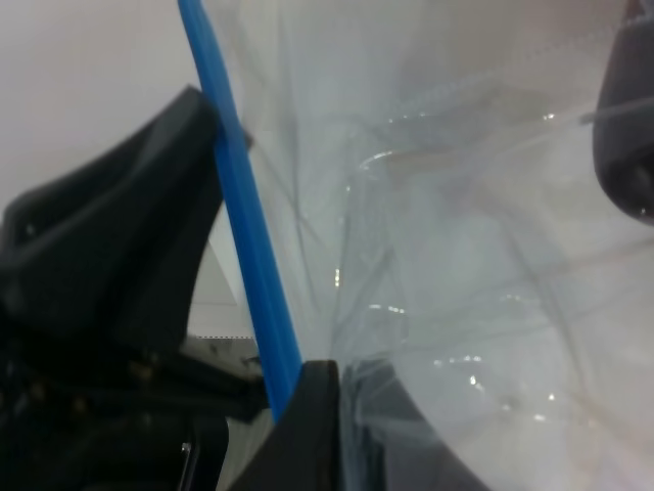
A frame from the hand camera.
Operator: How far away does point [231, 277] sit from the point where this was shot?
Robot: 72.7 centimetres.
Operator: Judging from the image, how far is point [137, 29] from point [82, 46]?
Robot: Approximately 7.1 centimetres.
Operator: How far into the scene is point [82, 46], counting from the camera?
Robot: Looks like 77.0 centimetres.
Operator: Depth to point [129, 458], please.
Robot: Looks like 55.8 centimetres.
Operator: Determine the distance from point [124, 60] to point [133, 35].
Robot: The distance is about 3.5 centimetres.
